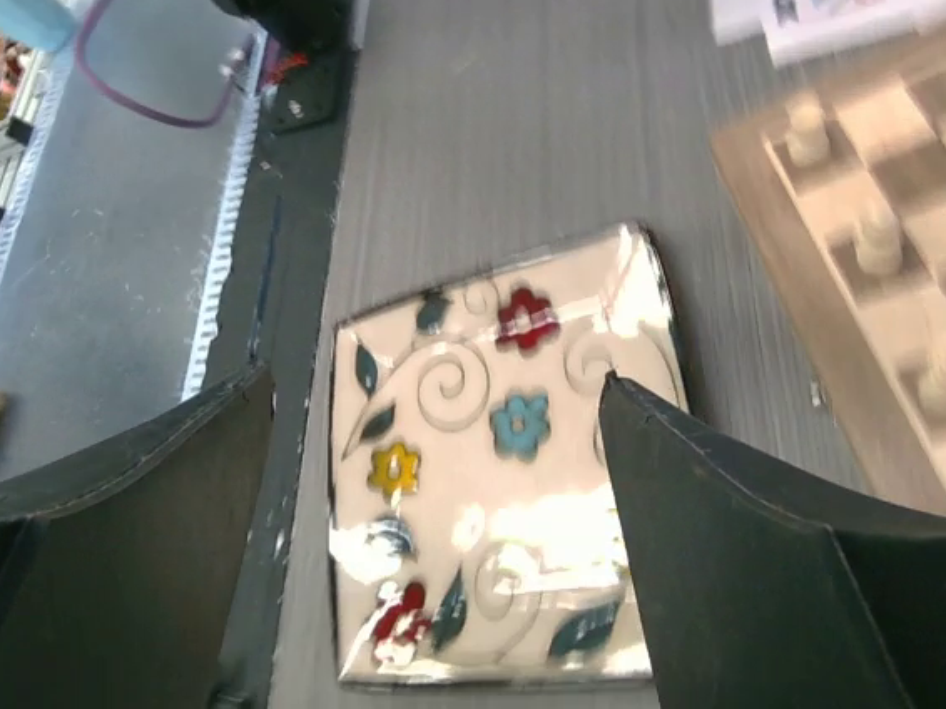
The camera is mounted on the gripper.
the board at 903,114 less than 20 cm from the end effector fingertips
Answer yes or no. no
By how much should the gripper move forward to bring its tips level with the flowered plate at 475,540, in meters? 0.043 m
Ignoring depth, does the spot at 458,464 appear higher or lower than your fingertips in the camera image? lower
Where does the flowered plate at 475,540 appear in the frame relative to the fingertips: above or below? below
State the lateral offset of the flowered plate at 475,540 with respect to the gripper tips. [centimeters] right by 1.7 cm
